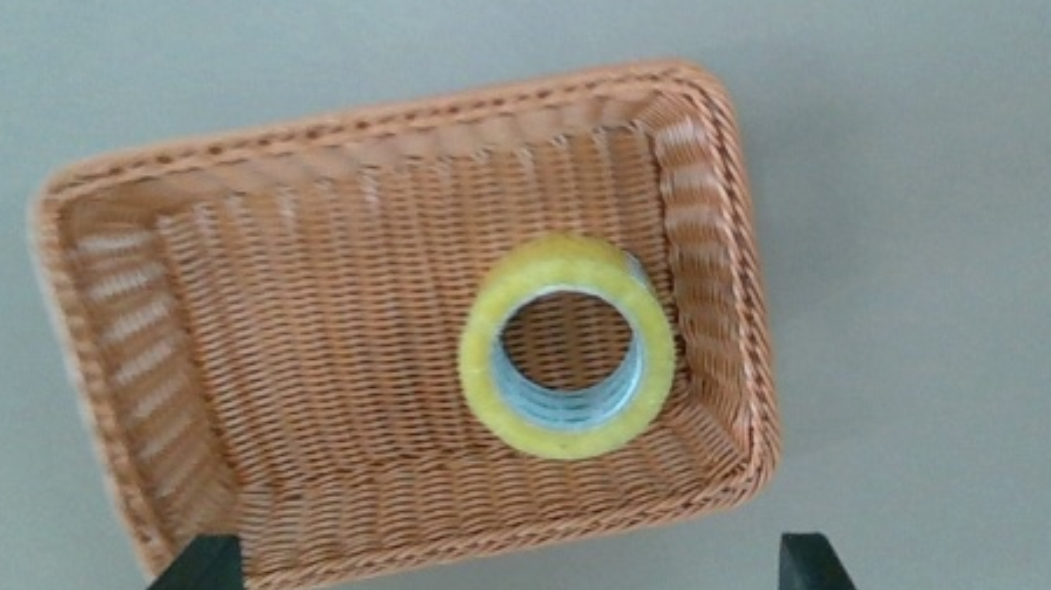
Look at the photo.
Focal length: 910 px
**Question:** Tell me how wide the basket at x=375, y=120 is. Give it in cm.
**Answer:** ~23.6 cm

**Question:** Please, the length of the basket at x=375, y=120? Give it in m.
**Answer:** ~0.338 m

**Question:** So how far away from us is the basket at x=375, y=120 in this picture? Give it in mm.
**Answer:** ~425 mm

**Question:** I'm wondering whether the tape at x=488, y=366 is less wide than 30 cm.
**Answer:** yes

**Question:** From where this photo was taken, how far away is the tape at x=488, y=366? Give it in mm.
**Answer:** ~467 mm

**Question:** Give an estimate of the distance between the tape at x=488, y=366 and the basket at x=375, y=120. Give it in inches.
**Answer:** ~5.4 in

